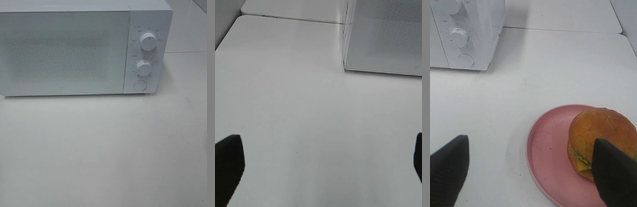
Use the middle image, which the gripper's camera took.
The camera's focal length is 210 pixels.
Prompt: Is the microwave at x=409, y=38 positioned less than 800 mm from the arm's fingertips? (Y/N)
Response: Y

